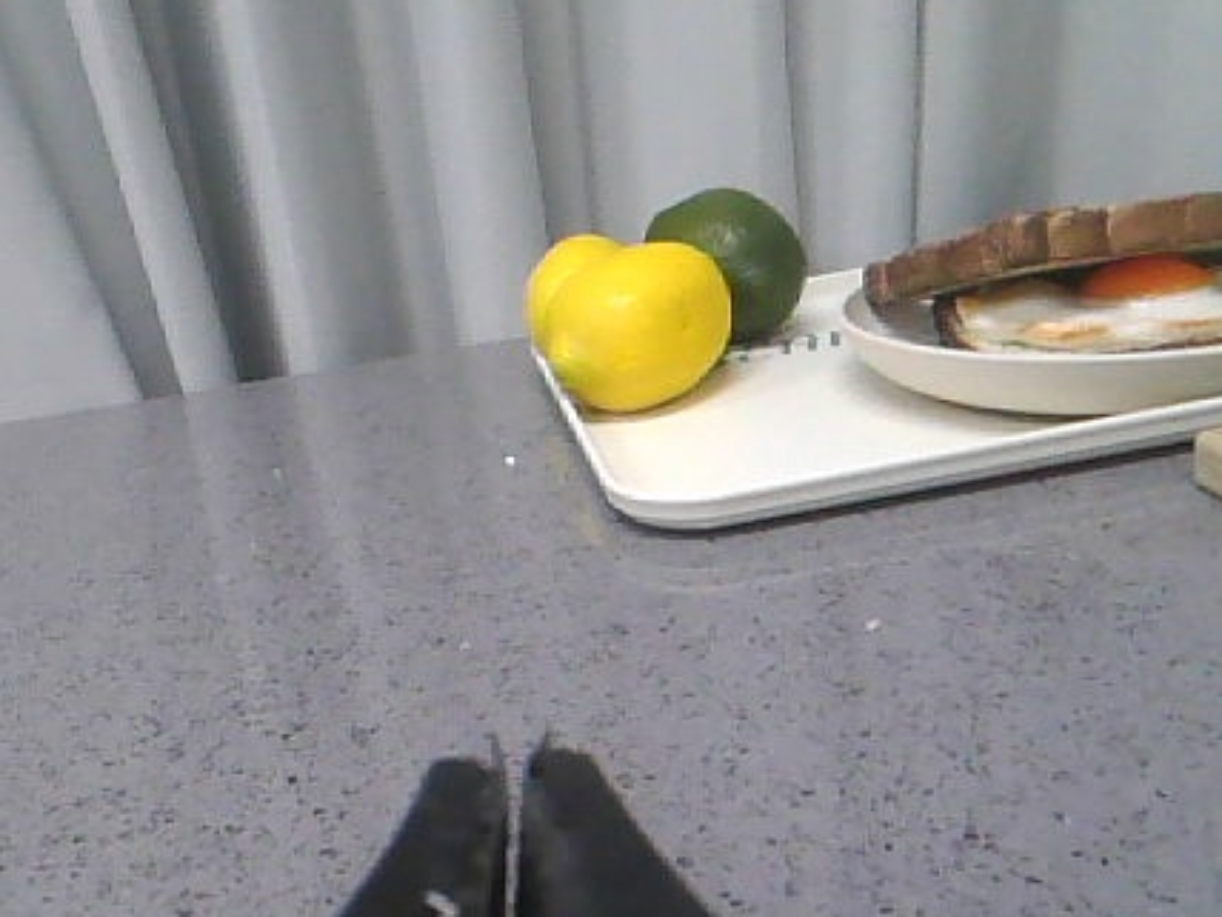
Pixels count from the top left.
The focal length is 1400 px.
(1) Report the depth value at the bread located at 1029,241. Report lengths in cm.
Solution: 47.0 centimetres
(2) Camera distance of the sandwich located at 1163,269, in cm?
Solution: 49.4 centimetres
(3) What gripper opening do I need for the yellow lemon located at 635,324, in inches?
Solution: 3.0 inches
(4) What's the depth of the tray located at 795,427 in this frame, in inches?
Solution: 20.1 inches
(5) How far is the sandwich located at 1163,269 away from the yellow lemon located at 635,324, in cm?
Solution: 18.5 centimetres
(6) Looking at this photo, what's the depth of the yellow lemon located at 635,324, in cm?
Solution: 52.5 centimetres
